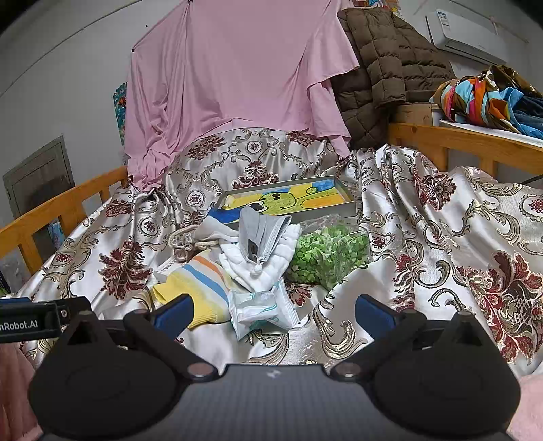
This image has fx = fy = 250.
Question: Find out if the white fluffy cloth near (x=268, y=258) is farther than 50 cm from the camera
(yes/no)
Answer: No.

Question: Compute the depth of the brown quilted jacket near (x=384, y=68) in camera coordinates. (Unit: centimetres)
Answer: 67.4

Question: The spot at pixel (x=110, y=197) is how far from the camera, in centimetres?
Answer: 80.8

